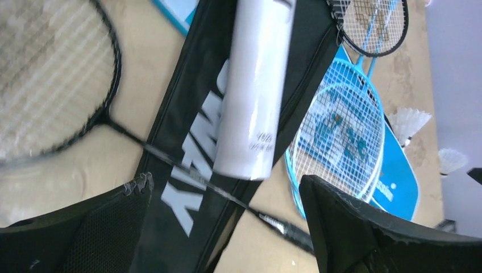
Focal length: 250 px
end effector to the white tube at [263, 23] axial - 0.17 metres
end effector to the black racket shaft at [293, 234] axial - 0.05 metres
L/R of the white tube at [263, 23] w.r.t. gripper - right
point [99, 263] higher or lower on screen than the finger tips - lower
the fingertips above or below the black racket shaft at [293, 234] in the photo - above
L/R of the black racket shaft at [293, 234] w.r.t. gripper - right
